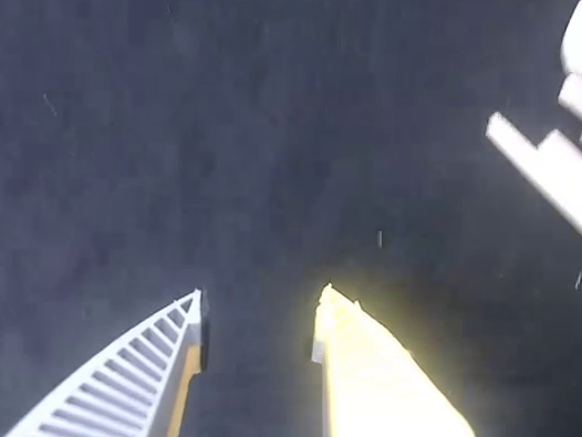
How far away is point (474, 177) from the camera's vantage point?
20.7 centimetres

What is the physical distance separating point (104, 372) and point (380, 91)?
0.159m

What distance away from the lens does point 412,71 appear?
21.0cm

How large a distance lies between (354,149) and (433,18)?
62mm

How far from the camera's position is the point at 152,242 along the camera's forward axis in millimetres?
205

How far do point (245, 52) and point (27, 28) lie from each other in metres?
0.094

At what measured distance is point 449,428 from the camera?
0.083 meters

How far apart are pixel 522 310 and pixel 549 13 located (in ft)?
0.391

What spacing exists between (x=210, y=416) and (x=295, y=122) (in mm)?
125

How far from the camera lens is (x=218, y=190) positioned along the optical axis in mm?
206

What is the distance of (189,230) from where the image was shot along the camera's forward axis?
0.206 metres

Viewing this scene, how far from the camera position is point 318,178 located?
207 millimetres

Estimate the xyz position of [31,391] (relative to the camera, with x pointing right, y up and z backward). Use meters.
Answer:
(-0.108, -0.072, -0.203)

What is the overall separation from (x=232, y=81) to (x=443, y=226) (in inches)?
4.09

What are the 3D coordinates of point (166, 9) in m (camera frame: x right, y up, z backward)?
(-0.052, 0.088, -0.211)

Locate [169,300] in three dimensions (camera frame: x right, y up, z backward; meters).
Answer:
(-0.050, -0.034, -0.204)

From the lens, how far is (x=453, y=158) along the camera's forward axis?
0.208m

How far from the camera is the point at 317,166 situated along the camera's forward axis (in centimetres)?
20.7
